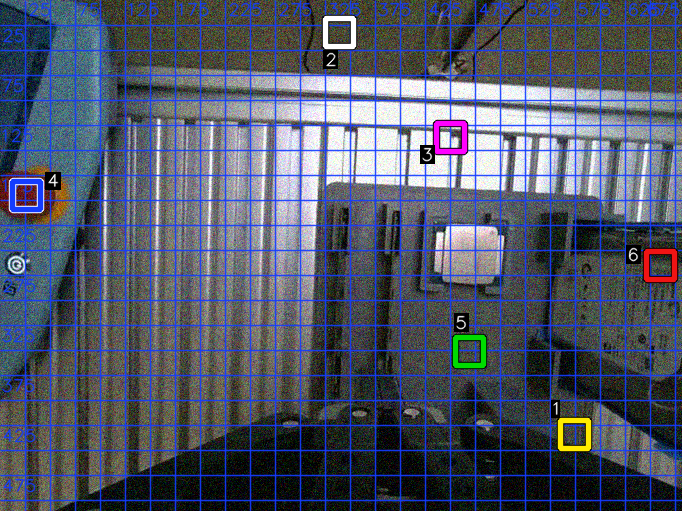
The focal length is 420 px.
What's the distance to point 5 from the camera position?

about 31.7 centimeters

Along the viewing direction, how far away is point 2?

about 111.2 centimeters

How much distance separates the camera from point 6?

about 20.8 centimeters

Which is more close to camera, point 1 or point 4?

point 4

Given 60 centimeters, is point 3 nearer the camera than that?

yes

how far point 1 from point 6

about 18.0 centimeters

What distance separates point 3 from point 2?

about 95.5 centimeters

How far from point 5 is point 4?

about 31.6 centimeters

